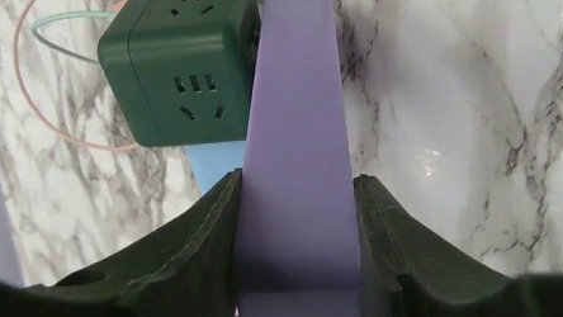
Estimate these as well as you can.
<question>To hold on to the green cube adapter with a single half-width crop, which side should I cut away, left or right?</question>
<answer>right</answer>
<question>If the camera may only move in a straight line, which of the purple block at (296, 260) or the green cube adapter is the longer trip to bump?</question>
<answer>the green cube adapter</answer>
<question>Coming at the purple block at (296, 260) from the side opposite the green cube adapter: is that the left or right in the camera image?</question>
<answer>right</answer>
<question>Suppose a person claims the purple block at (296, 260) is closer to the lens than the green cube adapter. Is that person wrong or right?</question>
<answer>right</answer>
